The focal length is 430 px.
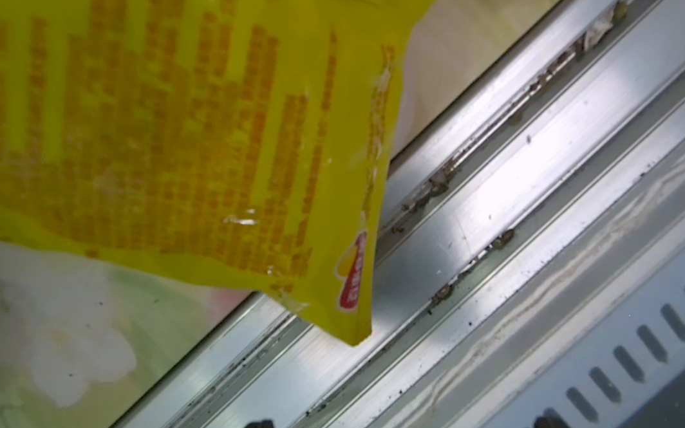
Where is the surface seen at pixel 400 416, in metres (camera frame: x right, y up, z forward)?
(0.022, -0.070, 0.161)

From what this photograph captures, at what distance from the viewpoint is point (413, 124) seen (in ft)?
0.445

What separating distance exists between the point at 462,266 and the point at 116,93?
11.1cm

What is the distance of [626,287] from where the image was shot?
147 millimetres

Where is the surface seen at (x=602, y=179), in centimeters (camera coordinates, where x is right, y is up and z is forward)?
(9.1, 1.1, 13.9)

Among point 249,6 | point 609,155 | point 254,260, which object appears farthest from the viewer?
point 609,155

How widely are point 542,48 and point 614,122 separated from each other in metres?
0.035

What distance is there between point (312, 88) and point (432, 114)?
0.059 meters

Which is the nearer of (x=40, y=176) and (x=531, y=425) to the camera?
(x=40, y=176)

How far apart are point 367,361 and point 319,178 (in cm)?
8.4

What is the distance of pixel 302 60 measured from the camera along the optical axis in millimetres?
85

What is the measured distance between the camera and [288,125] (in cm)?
9.0

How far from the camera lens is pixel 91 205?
0.090 m

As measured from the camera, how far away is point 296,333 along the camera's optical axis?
153 mm

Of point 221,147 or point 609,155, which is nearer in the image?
point 221,147

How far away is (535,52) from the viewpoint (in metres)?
0.130

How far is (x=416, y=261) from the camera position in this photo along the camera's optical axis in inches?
5.83
